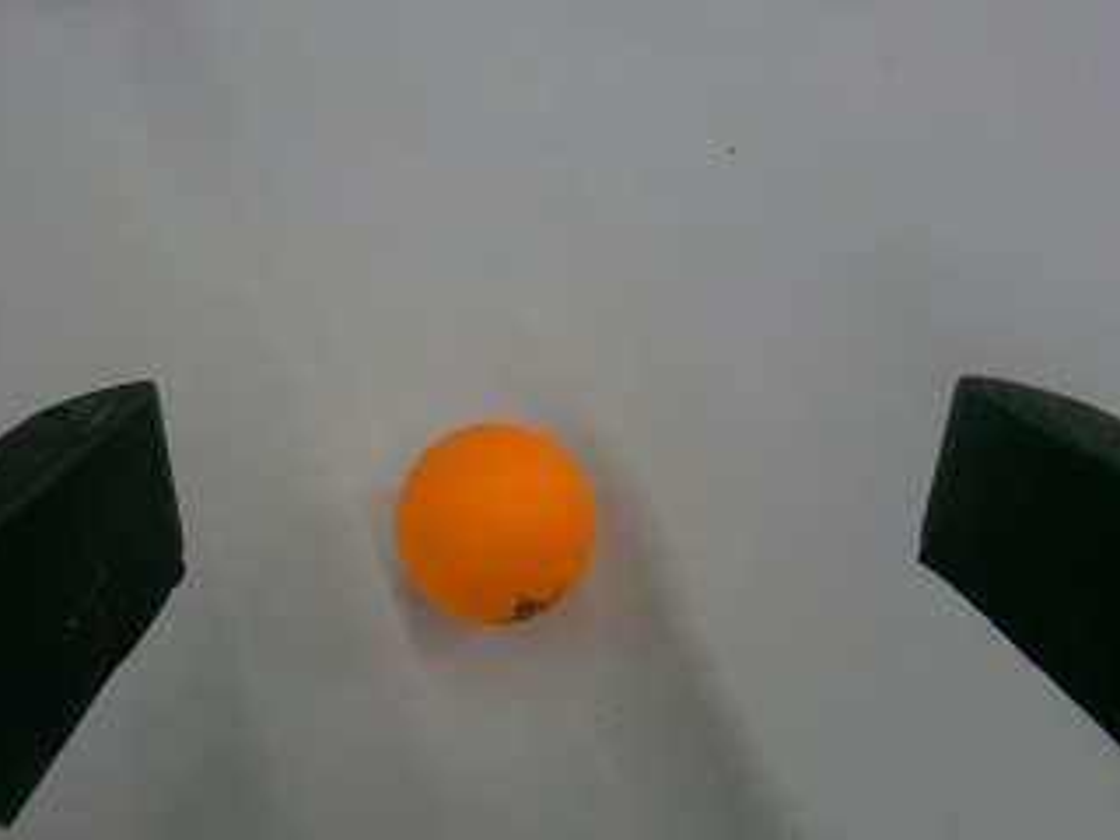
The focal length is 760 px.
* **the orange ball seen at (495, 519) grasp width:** 1.5 inches
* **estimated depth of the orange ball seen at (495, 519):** 5.5 inches
